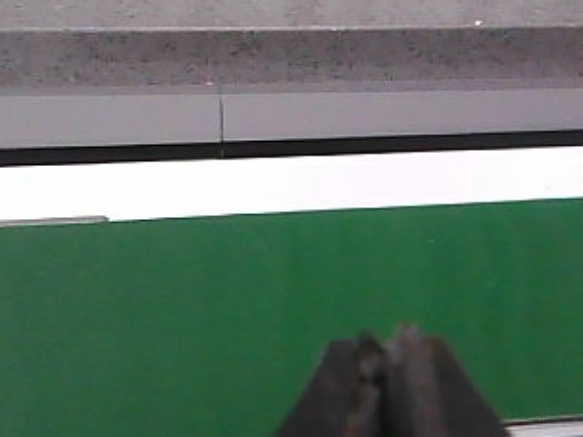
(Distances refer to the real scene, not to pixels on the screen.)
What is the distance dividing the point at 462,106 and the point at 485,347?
299 mm

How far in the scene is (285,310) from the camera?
0.410 m

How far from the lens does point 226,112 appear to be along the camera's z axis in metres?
0.645

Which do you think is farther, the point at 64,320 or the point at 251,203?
the point at 251,203

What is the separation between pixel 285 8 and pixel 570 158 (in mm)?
225

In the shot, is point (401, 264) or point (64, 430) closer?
point (64, 430)

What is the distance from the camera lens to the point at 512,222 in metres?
0.464

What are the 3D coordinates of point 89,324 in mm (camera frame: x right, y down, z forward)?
(-83, 44, 405)

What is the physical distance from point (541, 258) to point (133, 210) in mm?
269

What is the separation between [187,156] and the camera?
659 millimetres

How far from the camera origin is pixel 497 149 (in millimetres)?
668

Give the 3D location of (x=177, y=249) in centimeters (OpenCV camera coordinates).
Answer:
(-5.3, 1.4, 44.8)

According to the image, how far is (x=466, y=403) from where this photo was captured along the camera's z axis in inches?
3.84

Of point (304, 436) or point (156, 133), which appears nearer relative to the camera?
point (304, 436)

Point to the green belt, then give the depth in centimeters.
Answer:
(401, 305), 41.1 centimeters

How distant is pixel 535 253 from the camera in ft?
1.450

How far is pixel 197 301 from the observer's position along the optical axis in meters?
0.416

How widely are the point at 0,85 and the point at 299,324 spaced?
30.7 centimetres
